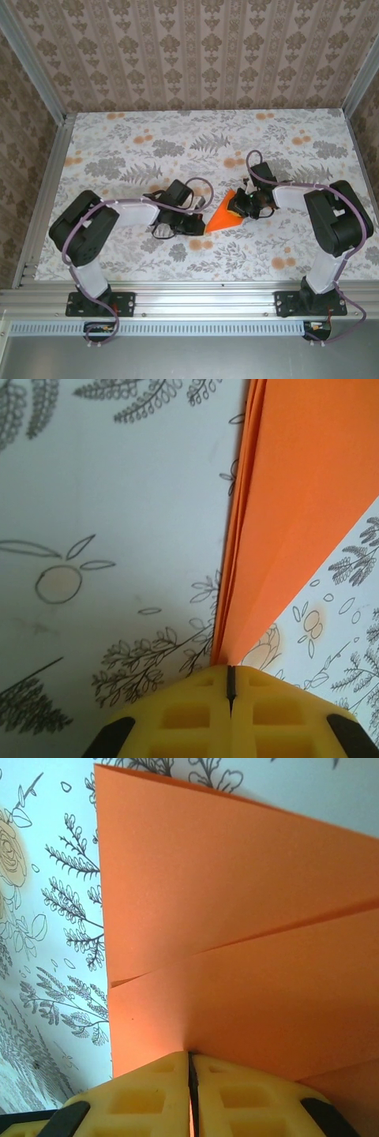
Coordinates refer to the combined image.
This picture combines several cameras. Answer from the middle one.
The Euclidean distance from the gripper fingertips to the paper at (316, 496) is 0.066 m.
